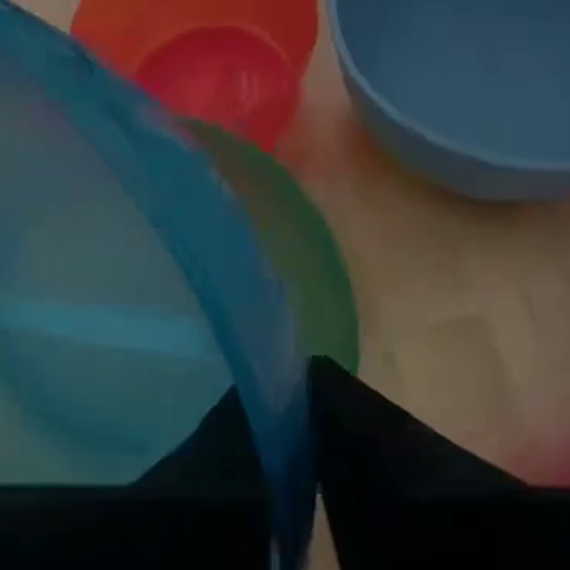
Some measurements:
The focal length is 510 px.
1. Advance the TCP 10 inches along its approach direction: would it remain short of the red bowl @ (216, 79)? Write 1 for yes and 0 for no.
0
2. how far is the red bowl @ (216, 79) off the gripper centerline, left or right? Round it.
left: 0.03 meters
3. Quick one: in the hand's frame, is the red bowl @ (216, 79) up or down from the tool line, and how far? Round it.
up: 0.07 meters
